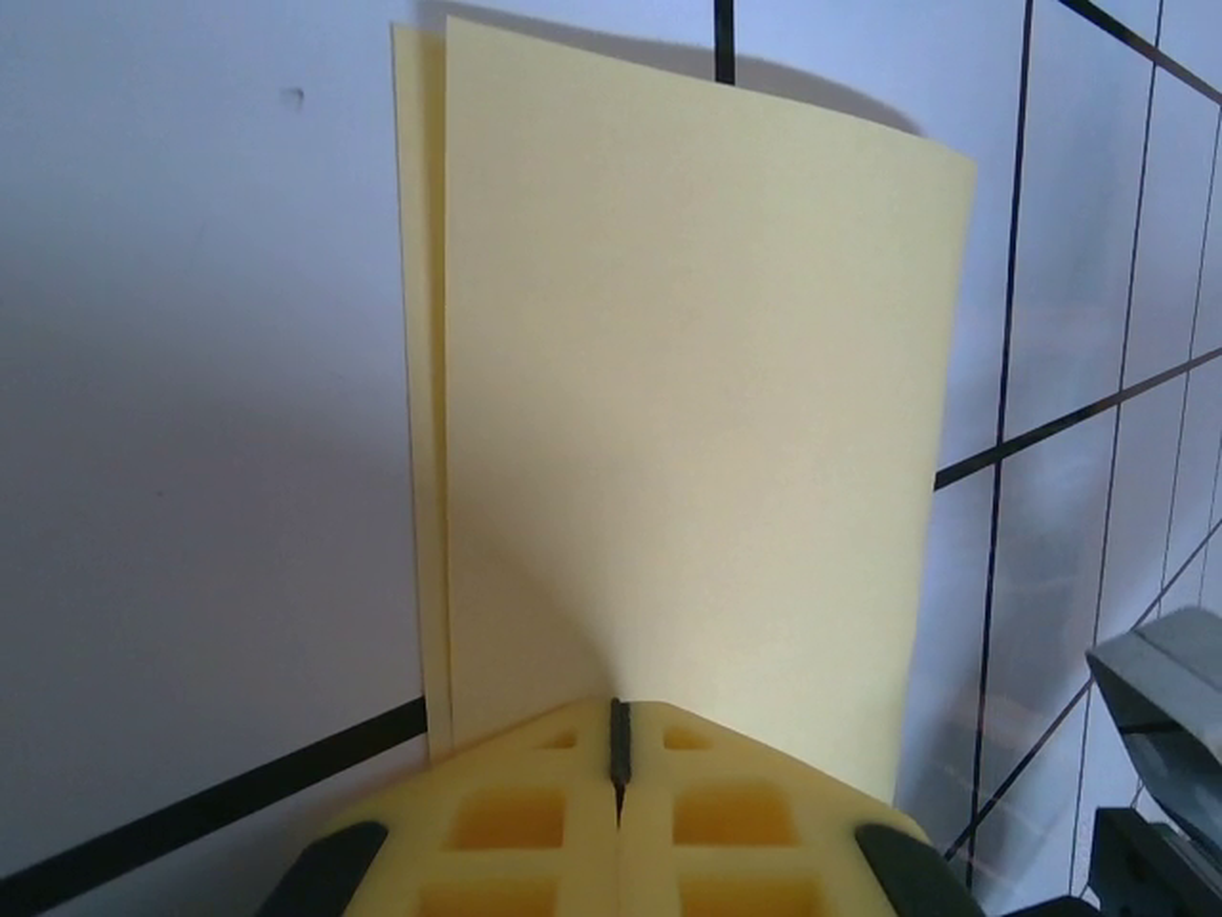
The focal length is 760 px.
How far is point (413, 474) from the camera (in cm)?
6.7
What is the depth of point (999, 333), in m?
0.151
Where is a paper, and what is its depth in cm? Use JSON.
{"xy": [701, 276], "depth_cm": 8.7}
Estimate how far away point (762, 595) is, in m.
0.106
